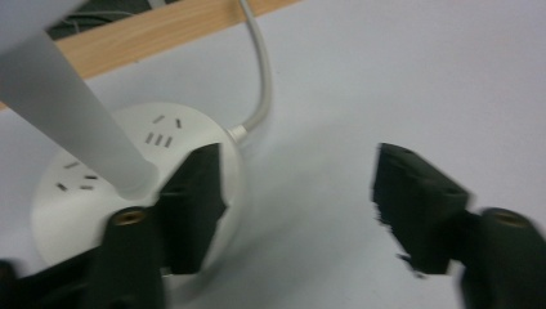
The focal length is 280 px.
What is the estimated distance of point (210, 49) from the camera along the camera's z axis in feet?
0.818

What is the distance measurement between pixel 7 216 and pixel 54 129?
0.135 meters

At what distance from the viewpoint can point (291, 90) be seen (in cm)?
22.8

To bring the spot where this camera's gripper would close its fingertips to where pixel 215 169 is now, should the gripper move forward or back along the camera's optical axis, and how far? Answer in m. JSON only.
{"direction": "back", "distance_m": 0.020}

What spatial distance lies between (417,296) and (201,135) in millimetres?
156

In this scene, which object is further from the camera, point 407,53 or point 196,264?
point 407,53

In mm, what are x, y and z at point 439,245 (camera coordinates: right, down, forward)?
(43, 24, 72)

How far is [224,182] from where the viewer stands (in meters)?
0.161

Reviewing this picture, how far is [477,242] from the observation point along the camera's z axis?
61 millimetres

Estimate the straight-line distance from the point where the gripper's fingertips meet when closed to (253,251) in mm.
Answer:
77

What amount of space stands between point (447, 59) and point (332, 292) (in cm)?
21.9

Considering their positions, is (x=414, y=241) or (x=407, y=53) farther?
(x=407, y=53)

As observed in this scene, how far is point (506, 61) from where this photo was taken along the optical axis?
9.56 inches

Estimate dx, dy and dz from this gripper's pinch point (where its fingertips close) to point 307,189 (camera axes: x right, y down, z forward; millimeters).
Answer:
(13, 16, 73)

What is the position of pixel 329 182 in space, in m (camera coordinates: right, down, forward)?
(0.038, 0.019, 0.189)

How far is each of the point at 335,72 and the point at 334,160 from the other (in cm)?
8.4

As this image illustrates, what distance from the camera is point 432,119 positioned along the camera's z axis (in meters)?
0.214

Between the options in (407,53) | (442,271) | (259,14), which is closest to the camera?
(442,271)

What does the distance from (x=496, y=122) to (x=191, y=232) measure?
0.241 meters

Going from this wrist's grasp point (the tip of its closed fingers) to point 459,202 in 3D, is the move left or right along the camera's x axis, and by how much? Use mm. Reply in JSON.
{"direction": "right", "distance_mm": 36}

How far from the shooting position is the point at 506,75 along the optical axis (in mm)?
235

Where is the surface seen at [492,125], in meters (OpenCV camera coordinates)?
(0.167, -0.022, 0.211)

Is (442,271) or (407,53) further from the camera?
(407,53)

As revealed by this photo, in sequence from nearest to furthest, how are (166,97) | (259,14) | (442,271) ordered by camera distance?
(442,271) → (166,97) → (259,14)

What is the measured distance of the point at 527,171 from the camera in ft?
0.631

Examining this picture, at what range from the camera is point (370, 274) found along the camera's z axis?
16.1 centimetres

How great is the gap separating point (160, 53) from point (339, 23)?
168mm
